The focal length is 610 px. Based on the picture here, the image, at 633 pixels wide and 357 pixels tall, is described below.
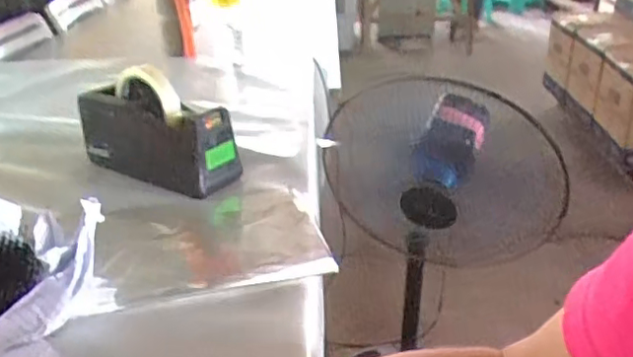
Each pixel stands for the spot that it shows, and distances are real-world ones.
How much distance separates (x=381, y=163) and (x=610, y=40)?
1243 millimetres

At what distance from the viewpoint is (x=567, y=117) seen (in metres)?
1.979

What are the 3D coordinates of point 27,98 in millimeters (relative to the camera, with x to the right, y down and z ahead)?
(-571, -158, 1195)

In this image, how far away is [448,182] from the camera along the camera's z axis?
0.979 metres

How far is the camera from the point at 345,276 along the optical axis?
1.398 meters

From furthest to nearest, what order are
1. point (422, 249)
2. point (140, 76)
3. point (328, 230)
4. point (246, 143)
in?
point (328, 230) > point (422, 249) > point (246, 143) > point (140, 76)

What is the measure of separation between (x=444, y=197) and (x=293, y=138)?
315 mm

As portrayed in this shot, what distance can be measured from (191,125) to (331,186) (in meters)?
0.532

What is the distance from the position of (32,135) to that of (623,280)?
784 mm

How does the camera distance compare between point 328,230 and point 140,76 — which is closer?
point 140,76

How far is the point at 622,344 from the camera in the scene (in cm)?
27.5

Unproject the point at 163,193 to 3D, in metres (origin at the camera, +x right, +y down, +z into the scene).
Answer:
(-0.172, 0.017, 0.679)

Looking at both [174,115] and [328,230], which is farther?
[328,230]

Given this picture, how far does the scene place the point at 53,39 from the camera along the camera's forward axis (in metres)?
1.842

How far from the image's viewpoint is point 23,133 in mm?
841

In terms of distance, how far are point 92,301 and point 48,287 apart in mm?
112

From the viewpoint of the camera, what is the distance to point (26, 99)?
3.913 ft

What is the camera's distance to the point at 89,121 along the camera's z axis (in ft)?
2.336

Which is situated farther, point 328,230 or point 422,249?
point 328,230

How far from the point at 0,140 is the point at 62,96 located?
1.244 feet

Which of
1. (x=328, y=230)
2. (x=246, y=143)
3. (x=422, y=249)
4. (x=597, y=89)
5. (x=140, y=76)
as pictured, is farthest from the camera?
(x=597, y=89)

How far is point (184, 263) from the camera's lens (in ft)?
2.053

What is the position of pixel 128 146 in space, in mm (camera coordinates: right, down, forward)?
(-216, -37, 698)
